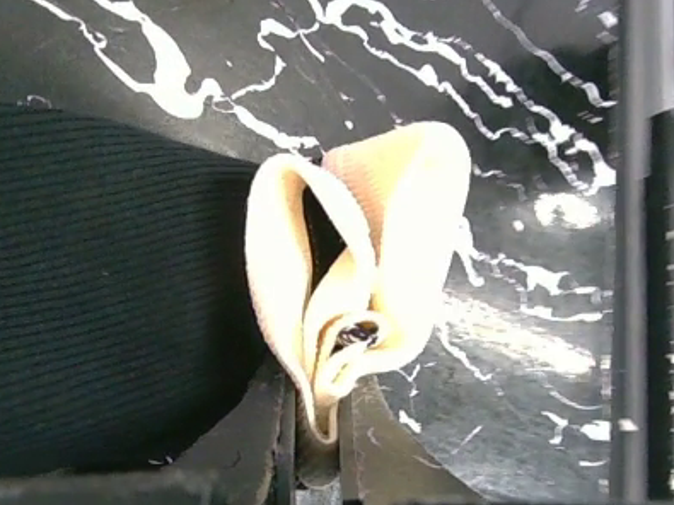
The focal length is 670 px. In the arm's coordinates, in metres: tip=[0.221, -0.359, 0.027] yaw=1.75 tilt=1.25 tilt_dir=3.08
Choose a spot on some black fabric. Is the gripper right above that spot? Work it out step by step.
Black fabric: pixel (19, 299)
Where the gripper would land: (323, 379)
Error right in the picture ≈ -0.065 m
Error up in the picture ≈ 0.005 m
Picture right, in the arm's axes = (cos(yaw), sin(yaw)) = (cos(1.75), sin(1.75)) = (-0.178, 0.984)
Picture up, in the arm's axes = (-sin(yaw), cos(yaw)) = (-0.984, -0.178)
Move = error right · picture right + error up · picture up = -0.065 · (-0.178, 0.984) + 0.005 · (-0.984, -0.178) = (0.007, -0.065) m
New position = tip + move = (0.221, -0.359) + (0.007, -0.065) = (0.228, -0.424) m
Length of the move = √(0.007² + (-0.065)²) = 0.065 m
Lined up (within 0.02 m)? 0.065 ≥ 0.02, so no
